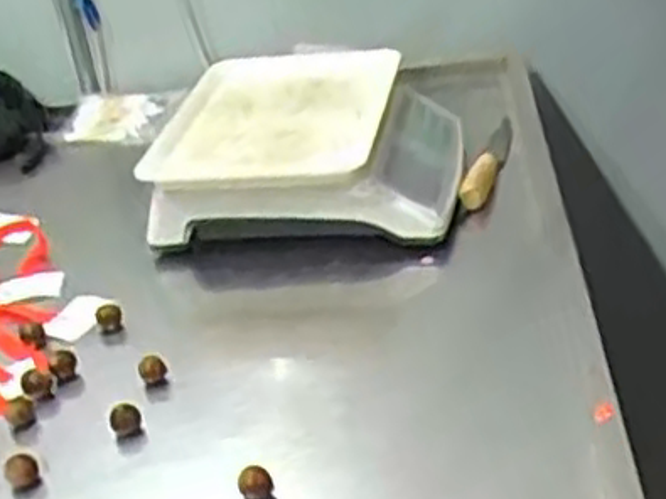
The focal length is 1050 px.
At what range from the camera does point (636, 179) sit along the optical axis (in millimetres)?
1262

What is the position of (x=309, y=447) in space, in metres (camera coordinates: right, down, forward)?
(-0.016, 0.138, 0.727)

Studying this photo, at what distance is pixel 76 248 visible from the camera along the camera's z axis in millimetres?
1288

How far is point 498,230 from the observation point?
1.05m

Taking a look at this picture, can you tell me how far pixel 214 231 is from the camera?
3.170 ft

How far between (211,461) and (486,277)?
43.2 centimetres

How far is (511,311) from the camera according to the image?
43.24 inches

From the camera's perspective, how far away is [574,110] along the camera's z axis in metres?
1.21

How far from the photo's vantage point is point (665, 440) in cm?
130.5

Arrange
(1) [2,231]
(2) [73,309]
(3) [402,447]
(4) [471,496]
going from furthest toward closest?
(1) [2,231]
(2) [73,309]
(3) [402,447]
(4) [471,496]

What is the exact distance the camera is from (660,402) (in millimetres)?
1299

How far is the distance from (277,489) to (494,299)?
1.490 feet

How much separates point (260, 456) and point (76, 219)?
627mm

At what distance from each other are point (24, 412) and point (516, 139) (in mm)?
557

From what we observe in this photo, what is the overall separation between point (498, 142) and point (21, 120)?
54.5 centimetres

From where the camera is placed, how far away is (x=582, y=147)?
1213 millimetres

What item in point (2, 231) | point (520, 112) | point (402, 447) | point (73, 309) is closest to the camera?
point (402, 447)

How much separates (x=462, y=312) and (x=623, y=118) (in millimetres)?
350

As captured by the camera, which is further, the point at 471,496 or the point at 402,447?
the point at 402,447

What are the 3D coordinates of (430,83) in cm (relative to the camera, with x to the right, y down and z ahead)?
(10.3, -17.4, 110.9)

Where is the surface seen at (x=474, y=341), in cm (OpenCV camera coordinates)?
(14.6, 9.5, 107.8)

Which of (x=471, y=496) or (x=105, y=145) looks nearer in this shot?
(x=471, y=496)

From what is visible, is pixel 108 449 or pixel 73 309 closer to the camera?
pixel 108 449
